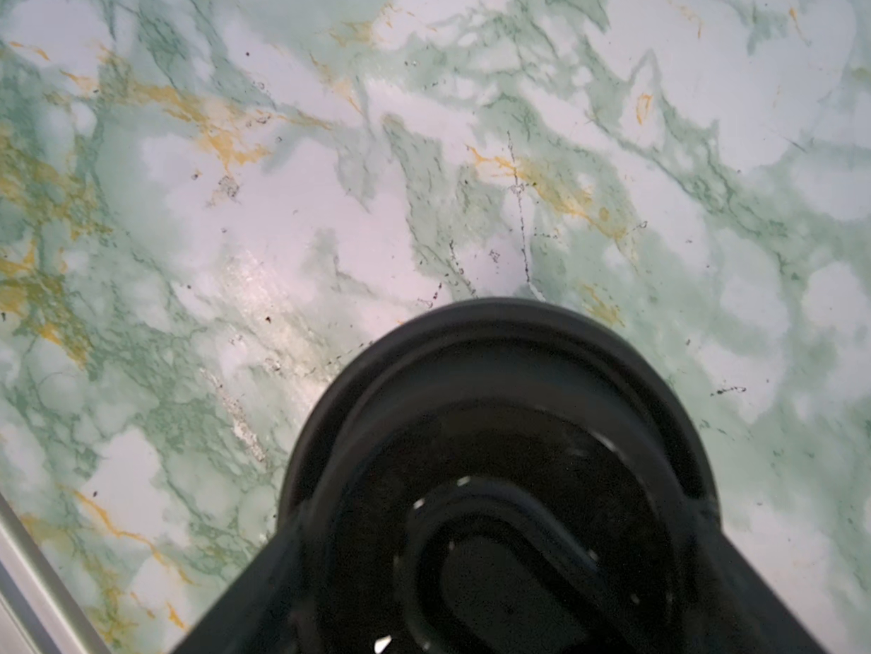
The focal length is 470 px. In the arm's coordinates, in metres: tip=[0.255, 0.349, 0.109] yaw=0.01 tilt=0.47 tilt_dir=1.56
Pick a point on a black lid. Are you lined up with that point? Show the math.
Black lid: pixel (497, 416)
Where the gripper would land: (478, 528)
Error right in the image: about 0.003 m
Error up in the image: about 0.026 m
Image right, in the arm's axes = (cos(yaw), sin(yaw)) = (cos(0.01), sin(0.01)) = (1.000, 0.010)
Image up, in the arm's axes = (-sin(yaw), cos(yaw)) = (-0.010, 1.000)
Move = error right * image right + error up * image up = 0.003 * (1.000, 0.010) + 0.026 * (-0.010, 1.000) = (0.003, 0.026) m
New position = tip + move = (0.255, 0.349) + (0.003, 0.026) = (0.258, 0.375) m
Distance to move = sqrt(0.003^2 + 0.026^2) = 0.026 m
Lined up (within 0.02 m)? 0.026 >= 0.02, so no
